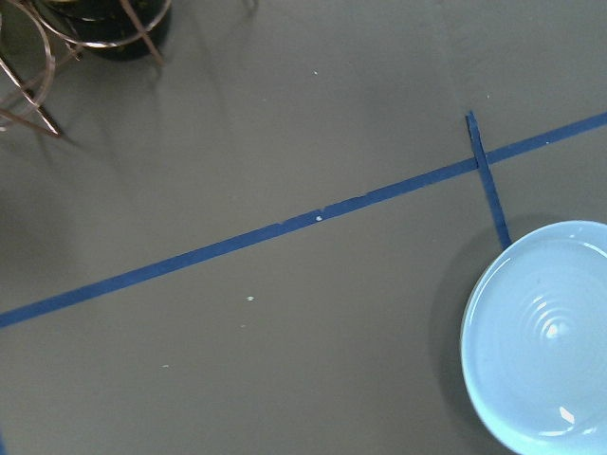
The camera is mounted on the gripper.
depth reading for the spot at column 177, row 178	32 centimetres
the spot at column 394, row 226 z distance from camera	34 centimetres
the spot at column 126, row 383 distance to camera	32 centimetres
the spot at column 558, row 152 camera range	36 centimetres
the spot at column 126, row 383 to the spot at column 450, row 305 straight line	25 centimetres
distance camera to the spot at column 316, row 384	33 centimetres
